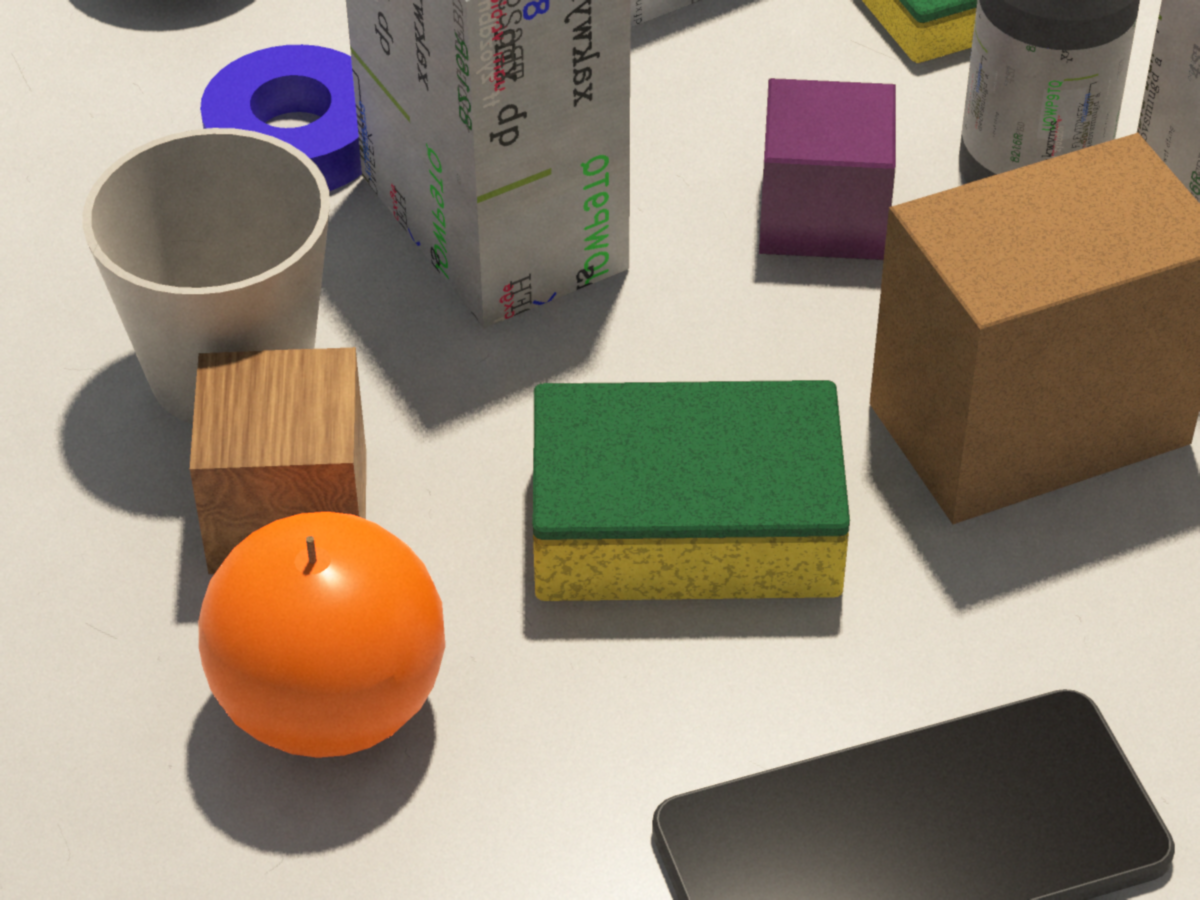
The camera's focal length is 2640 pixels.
Does the block at (275, 441) fall at a range of less than 40 cm from the camera? Return JSON. Answer: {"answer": false}
Now find how far pixel (722, 374) is from the cube at (828, 168). Use centimetres. Return JSON. Answer: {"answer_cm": 9}
Is the camera closer to the box at (1040, 326) than to pixel (966, 161)? Return JSON. Answer: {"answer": true}
Pixel (722, 374): less than 200 cm from camera? Return JSON. Answer: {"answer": true}
How far apart are the block at (275, 441) and the phone at (929, 816) in real space, point to point? Use centimetres. Return JSON. Answer: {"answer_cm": 24}
Quick one: the cube at (828, 168) nearer the lens than the phone at (929, 816)? Return JSON. Answer: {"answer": false}
Give the depth of pixel (777, 404) relative to the camera. Use centimetres. Return JSON. Answer: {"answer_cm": 89}
